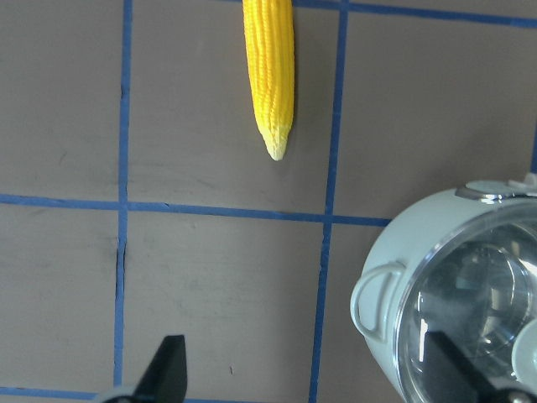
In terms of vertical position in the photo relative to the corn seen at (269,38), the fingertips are further down.
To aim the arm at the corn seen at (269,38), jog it 14 millimetres to the left and 198 millimetres up.
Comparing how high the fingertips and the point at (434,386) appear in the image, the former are higher.
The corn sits 391 millimetres from the camera.
